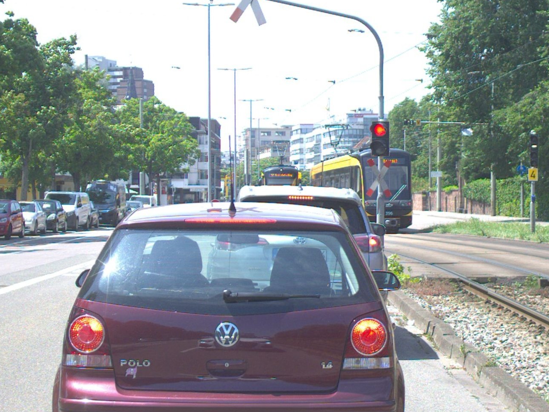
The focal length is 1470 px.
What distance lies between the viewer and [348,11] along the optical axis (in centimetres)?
3126

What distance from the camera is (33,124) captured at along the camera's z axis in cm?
6426

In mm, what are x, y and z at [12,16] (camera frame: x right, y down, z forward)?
(-9040, -6507, 50681)

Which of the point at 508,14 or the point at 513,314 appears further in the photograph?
the point at 508,14

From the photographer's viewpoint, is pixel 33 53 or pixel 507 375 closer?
pixel 507 375

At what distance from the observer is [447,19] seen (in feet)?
251

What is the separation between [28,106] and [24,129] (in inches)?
41.1

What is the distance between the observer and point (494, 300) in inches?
851

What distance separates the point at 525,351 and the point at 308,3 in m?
17.4

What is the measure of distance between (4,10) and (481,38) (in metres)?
32.4

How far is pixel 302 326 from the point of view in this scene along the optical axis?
20.8 feet

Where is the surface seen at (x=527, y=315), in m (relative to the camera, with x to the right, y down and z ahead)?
(3.26, 1.39, 18.83)

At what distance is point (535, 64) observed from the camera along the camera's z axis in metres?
72.2

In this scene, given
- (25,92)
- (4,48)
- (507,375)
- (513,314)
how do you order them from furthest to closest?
(25,92) → (4,48) → (513,314) → (507,375)

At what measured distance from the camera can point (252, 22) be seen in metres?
30.8

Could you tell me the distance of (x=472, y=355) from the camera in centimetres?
1341

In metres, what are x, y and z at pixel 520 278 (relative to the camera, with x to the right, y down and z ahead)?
(4.28, 1.25, 25.45)

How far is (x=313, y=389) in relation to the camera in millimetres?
6359

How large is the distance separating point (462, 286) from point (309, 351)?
58.2ft

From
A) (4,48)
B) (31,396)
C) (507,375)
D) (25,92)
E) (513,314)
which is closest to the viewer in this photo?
(31,396)

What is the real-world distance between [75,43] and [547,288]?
5228 cm

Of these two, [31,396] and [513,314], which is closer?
[31,396]

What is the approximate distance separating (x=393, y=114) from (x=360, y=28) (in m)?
7.47
